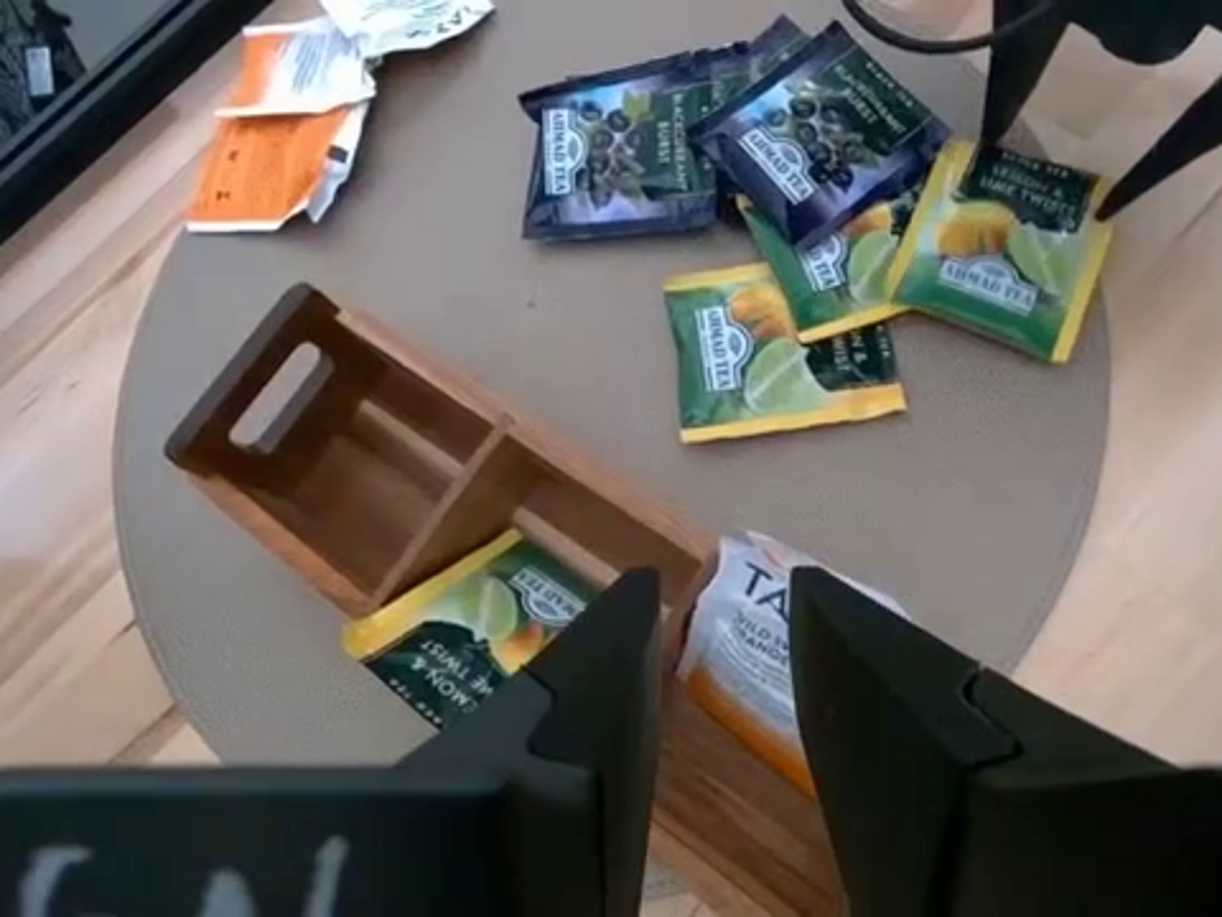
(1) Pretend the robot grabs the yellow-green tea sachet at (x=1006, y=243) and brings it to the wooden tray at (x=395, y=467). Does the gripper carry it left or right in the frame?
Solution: Left.
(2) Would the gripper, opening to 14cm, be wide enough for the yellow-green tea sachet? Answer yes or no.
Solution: Yes.
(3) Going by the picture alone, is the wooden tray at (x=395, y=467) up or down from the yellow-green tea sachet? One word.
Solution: Down.
